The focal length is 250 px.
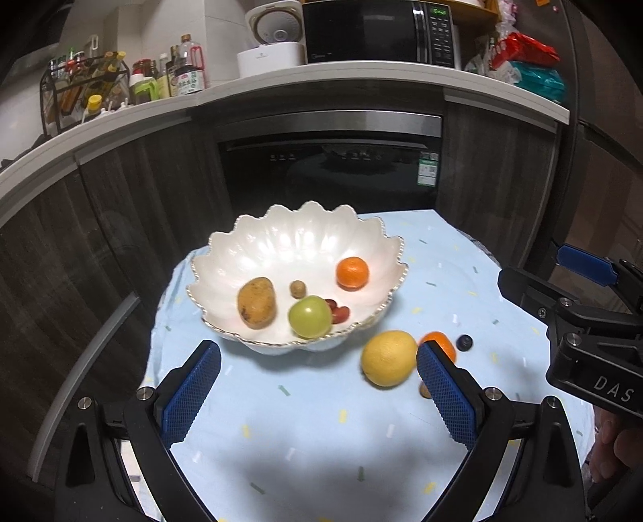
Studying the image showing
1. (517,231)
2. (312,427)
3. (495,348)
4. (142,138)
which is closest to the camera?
(312,427)

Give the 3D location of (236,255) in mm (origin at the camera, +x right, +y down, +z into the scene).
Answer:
(-127, -27, 366)

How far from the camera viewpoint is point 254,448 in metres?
0.183

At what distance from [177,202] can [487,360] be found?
709mm

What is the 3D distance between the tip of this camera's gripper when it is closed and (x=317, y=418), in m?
0.131

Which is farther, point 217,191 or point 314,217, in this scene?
point 217,191

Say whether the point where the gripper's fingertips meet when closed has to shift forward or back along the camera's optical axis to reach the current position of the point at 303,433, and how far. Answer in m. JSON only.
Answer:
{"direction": "forward", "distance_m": 0.066}

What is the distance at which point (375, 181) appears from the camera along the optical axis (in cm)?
55.8

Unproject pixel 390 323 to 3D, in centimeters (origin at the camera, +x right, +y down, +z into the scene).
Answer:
(8.9, 6.2, 29.2)

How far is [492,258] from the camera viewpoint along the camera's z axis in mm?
369

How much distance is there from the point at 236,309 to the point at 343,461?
8.76 inches

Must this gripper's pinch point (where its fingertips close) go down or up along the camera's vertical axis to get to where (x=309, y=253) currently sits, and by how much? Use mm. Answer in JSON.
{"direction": "up", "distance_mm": 67}

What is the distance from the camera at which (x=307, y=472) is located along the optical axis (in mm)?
164

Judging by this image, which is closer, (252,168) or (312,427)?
(312,427)

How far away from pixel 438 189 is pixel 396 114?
0.205m

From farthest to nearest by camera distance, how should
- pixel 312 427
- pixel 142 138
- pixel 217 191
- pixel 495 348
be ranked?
pixel 217 191
pixel 142 138
pixel 495 348
pixel 312 427

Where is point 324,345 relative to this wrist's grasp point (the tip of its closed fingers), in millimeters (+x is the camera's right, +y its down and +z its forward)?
(6, 32, 91)

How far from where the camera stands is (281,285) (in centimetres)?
35.1

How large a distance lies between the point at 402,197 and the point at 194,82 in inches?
27.27

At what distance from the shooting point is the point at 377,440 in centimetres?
18.4

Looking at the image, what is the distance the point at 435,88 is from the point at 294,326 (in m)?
0.534

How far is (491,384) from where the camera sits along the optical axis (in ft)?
0.669

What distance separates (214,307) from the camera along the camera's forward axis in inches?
11.09

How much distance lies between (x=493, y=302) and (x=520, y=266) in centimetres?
44.5

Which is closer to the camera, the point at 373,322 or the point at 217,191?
the point at 373,322

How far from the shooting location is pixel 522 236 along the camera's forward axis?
50.2 cm

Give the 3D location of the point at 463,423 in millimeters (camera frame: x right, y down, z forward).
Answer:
(48, 50, 60)
